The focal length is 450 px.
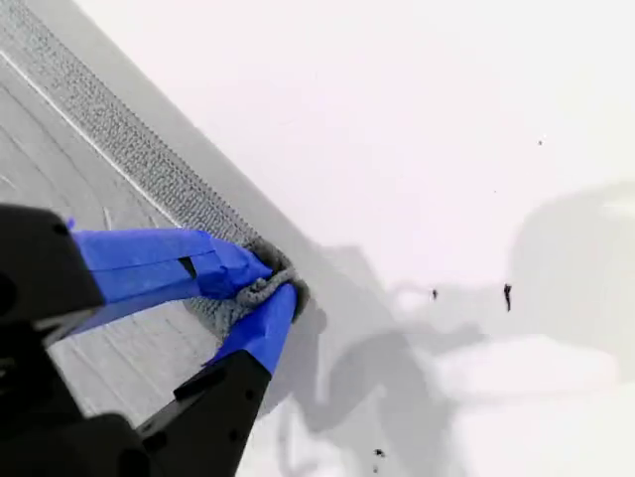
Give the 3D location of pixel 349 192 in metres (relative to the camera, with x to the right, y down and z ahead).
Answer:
(0.010, -0.016, 0.156)

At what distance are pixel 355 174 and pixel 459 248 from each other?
43 mm

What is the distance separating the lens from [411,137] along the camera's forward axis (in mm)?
146

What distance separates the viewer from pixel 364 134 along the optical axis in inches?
5.91

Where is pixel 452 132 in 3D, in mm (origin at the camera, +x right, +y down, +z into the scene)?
(41, -33, 142)

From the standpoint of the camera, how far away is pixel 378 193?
15.3 cm

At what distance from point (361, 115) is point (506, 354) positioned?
0.307 feet

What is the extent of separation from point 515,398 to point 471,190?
73mm

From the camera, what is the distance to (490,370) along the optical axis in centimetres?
15.4

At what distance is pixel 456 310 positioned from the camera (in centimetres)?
15.4

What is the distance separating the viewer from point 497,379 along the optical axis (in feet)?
0.506

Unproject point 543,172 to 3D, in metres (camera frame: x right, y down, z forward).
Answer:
(0.067, -0.020, 0.136)

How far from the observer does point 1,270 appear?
0.210 ft

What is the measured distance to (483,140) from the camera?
139 millimetres

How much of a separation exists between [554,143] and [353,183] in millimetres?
62

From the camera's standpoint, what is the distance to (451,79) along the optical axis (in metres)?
0.138
